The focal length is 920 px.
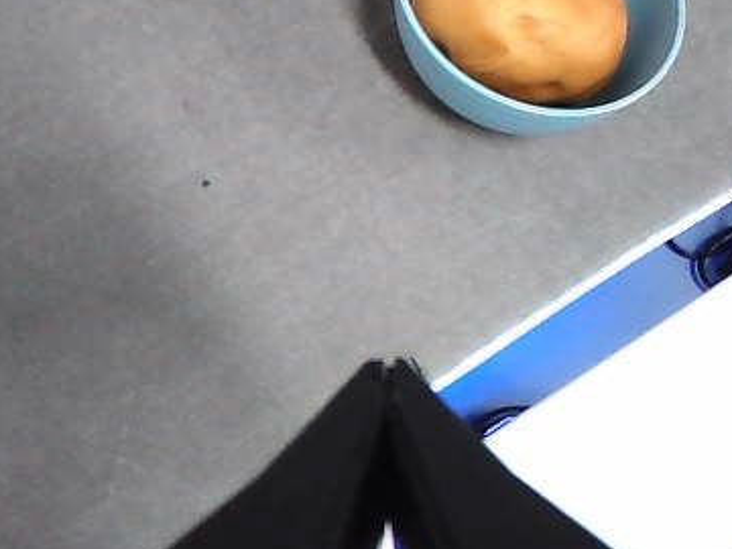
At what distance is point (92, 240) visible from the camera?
0.349 metres

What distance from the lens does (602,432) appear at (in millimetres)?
363

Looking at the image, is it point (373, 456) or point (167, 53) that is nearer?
point (373, 456)

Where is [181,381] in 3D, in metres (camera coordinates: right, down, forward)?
(-0.066, 0.038, 0.339)

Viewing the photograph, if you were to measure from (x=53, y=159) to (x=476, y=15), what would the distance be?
17.3cm

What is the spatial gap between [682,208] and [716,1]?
0.117m

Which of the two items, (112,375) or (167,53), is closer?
(112,375)

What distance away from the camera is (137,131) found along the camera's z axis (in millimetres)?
366

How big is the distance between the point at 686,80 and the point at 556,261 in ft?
0.386

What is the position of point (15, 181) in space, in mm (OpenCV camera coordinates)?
(-132, -35, 350)

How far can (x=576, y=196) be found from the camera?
39.3cm

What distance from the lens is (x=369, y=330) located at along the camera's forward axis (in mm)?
358

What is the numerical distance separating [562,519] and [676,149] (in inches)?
13.88

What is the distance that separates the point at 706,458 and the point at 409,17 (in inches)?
8.14

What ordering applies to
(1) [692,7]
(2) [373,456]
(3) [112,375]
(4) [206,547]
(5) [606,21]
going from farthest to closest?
(1) [692,7]
(5) [606,21]
(3) [112,375]
(2) [373,456]
(4) [206,547]

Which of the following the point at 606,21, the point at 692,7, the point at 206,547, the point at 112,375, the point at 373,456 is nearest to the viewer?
the point at 206,547

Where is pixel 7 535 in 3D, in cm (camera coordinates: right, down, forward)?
(-11.7, 8.5, 31.4)

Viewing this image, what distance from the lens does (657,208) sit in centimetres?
39.8

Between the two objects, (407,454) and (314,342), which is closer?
(407,454)

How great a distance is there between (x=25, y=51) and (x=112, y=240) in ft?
0.289

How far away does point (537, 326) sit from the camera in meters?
0.375

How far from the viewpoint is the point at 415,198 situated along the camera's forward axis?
1.244ft

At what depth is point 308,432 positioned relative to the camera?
108mm
